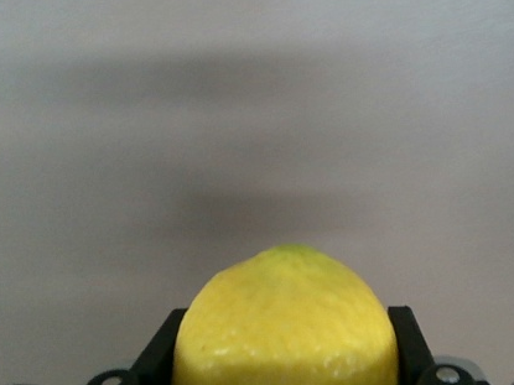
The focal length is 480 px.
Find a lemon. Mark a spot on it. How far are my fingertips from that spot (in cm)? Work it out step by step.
Where the fingertips would meet: pixel (292, 323), depth ≈ 16.4 cm
Lemon: pixel (286, 350), depth ≈ 11.1 cm
Forward = object depth - fingertip depth = 11.1 - 16.4 = -5.3 cm
Right of the fingertips ≈ 0.2 cm
Down from the fingertips ≈ -1.3 cm
Straight-line distance = √(forward² + right² + down²) = √((-5.3)² + 0.2² + (-1.3)²) = 5.5 cm
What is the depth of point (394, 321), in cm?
14.3
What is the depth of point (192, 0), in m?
0.273
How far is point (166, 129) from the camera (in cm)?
29.2
